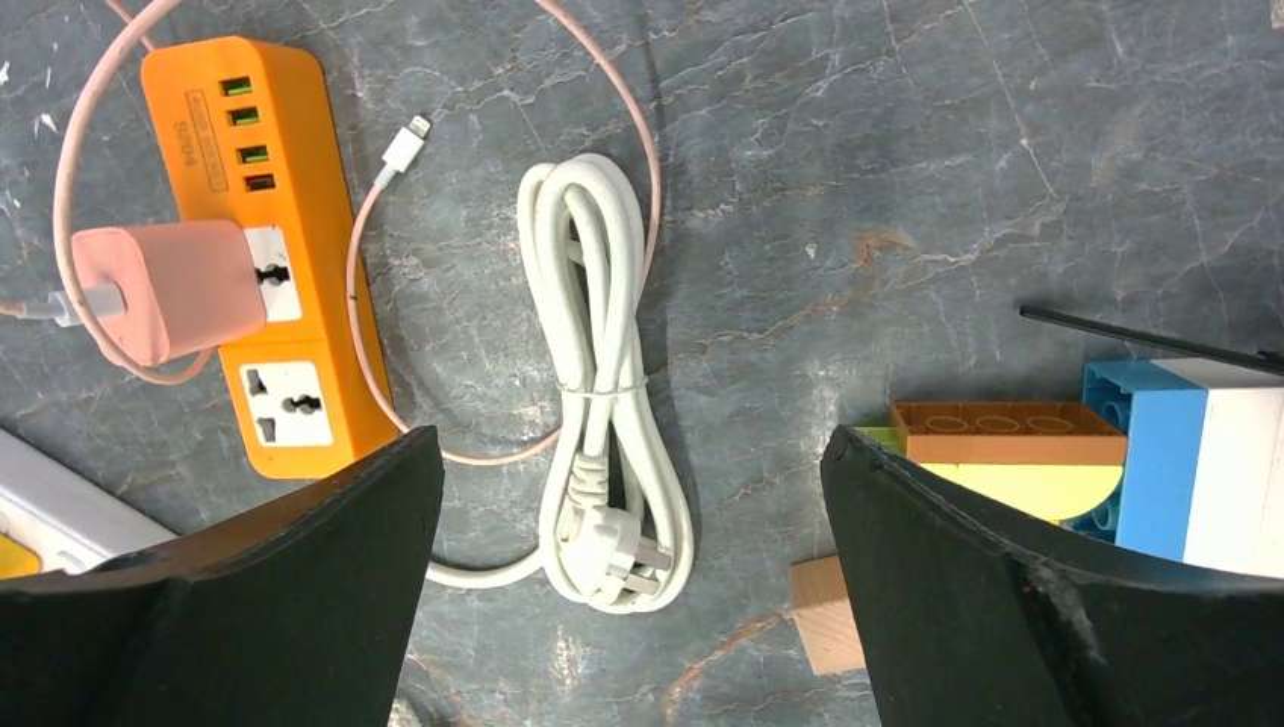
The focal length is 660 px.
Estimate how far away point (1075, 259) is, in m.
0.214
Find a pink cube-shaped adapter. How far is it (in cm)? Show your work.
Pixel: (180, 265)
Edges: (152, 226), (192, 351)
Size in pixels = sqrt((192 - 152)**2 + (351 - 226)**2) = 131 px
Physical size ~ 4.0 cm
Depth = focal length * physical size / size in pixels = 660 * 4.0 / 131 = 20.2 cm
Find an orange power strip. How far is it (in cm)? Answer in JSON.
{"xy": [238, 105], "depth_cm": 21.8}
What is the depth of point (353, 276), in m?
0.247
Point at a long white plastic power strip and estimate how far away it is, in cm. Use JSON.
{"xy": [64, 518], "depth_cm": 29.5}
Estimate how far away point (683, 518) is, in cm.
25.4
